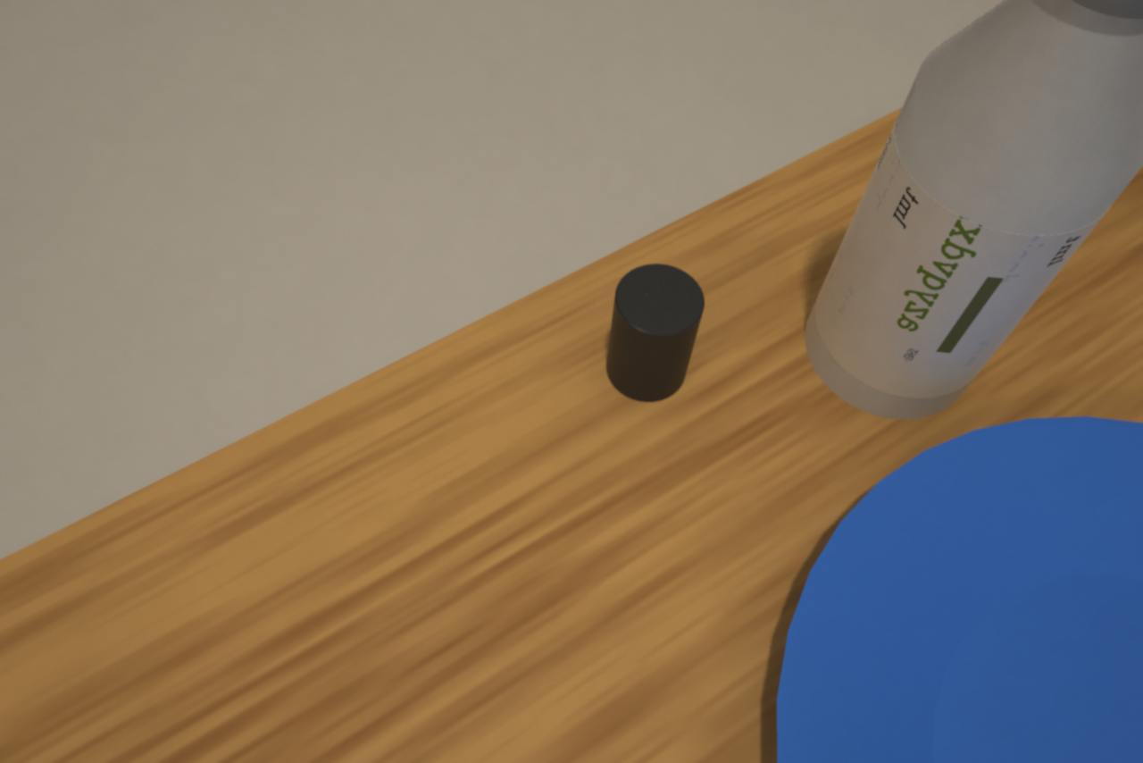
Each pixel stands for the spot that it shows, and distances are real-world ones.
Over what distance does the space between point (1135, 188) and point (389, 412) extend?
326 millimetres

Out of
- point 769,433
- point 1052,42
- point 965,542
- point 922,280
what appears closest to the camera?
point 1052,42

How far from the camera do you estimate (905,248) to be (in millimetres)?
258

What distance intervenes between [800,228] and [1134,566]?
0.551ft

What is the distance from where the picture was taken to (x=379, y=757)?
0.254m

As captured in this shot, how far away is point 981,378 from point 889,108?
0.144 meters

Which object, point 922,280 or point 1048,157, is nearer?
point 1048,157

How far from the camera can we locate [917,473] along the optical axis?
0.284m

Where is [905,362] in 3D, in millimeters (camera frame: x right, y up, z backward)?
(108, 6, -290)

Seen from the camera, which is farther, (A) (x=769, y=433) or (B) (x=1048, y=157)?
(A) (x=769, y=433)

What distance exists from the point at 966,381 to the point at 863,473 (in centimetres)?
4.7

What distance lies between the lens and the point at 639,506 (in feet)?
0.974

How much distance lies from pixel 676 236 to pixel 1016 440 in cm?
14.5

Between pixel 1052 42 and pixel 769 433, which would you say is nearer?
pixel 1052 42

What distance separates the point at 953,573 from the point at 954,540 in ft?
0.033

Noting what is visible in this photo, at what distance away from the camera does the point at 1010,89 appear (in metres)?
0.215

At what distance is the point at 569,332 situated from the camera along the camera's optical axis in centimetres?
33.2

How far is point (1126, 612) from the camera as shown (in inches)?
11.01

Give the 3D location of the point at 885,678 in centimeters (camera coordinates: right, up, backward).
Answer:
(9.1, -8.6, -26.0)

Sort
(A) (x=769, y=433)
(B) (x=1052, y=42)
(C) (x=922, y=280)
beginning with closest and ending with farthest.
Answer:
(B) (x=1052, y=42), (C) (x=922, y=280), (A) (x=769, y=433)

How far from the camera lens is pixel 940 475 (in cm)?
28.6

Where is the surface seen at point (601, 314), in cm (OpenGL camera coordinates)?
(1.1, 2.5, -33.8)

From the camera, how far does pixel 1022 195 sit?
223mm
